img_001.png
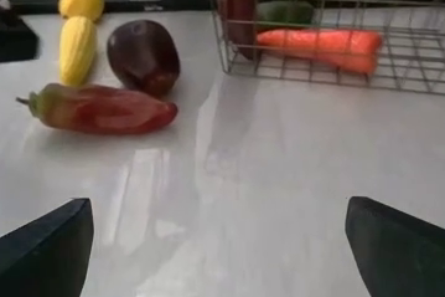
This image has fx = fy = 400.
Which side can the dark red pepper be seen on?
Left.

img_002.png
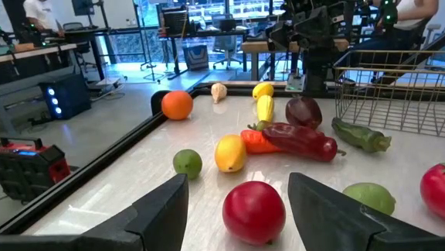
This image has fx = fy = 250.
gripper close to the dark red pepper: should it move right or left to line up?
Right.

